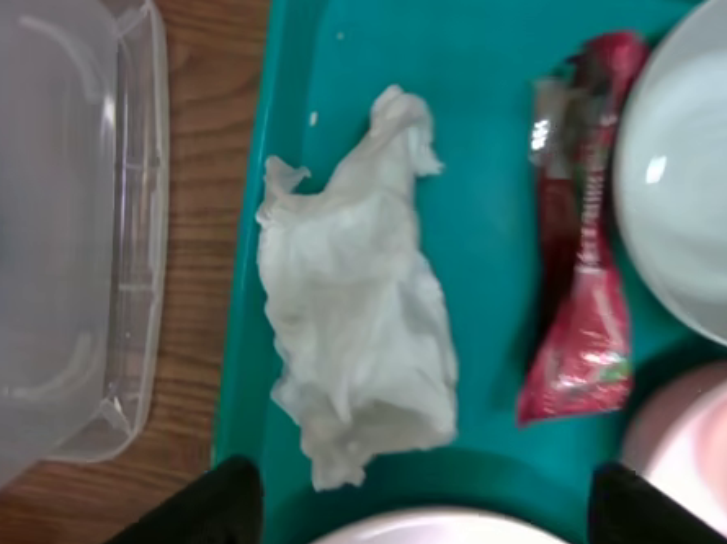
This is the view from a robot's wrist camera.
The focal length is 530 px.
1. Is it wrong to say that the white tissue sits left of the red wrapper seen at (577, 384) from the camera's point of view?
no
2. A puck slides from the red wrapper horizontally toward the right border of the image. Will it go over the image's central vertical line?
no
